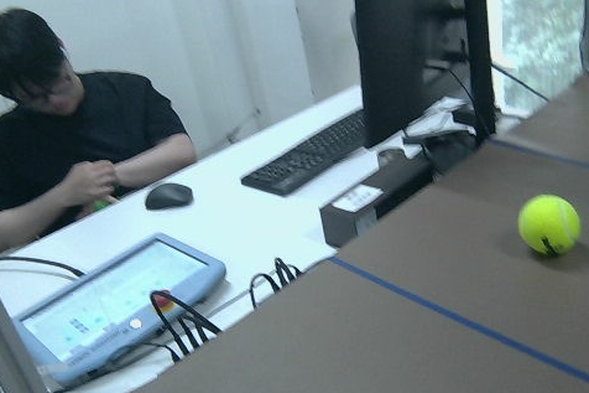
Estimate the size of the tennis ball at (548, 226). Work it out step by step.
True size ≈ 7.1 cm
Edge pixels: (548, 195), (548, 254)
Size in pixels = 254 - 195 = 59 px
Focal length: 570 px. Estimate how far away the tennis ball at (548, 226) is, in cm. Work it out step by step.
Depth = focal length · true size / size in pixels = 570 · 7.1 / 59 = 68.6 cm
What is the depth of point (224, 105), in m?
2.64
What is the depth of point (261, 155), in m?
1.39
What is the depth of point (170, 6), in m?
2.58
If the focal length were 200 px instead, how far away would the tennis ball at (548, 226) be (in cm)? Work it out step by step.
Depth = focal length · true size / size in pixels = 200 · 7.1 / 59 = 24.1 cm
